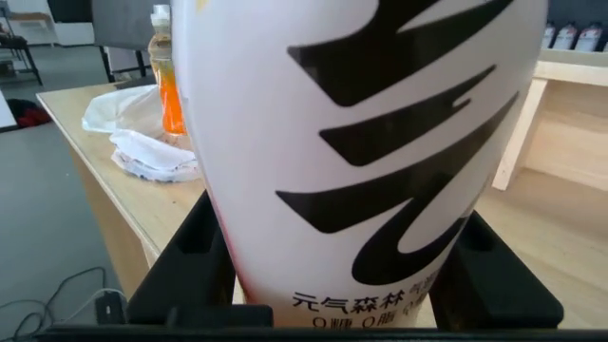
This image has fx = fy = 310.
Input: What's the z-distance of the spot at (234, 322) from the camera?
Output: 6.1 cm
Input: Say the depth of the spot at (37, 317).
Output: 131.9 cm
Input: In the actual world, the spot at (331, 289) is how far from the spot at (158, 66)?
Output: 56.3 cm
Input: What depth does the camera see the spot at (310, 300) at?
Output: 7.3 cm
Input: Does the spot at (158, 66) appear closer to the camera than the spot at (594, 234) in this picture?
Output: no
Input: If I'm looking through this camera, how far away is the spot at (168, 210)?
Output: 40.5 cm
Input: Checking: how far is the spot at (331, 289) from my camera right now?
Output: 7.0 cm
